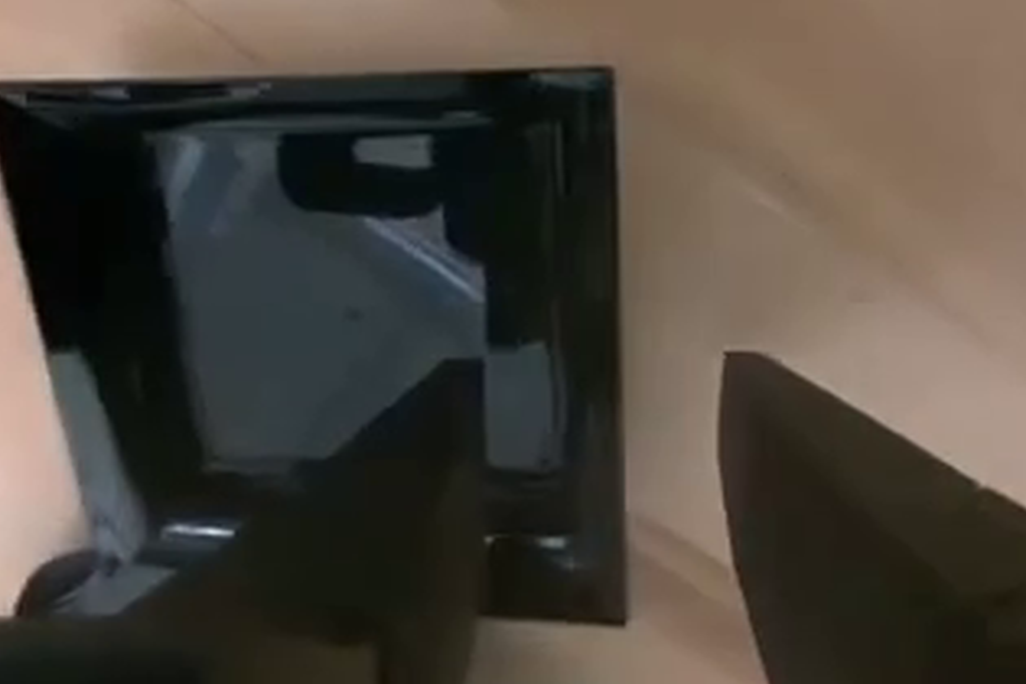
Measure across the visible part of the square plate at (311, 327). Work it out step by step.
Physical size ≈ 7.0 cm
Edges: (50, 359), (616, 345)
Size in the image = √((616 - 50)² + (359 - 345)²) = 566 px
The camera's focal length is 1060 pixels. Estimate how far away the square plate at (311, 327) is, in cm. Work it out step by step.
Depth = focal length · physical size / size in the image = 1060 · 7.0 / 566 = 13.1 cm
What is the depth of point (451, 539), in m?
0.076
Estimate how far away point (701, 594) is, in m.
0.132
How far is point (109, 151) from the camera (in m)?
0.119
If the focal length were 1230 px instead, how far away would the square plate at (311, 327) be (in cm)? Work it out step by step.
Depth = focal length · physical size / size in the image = 1230 · 7.0 / 566 = 15.2 cm
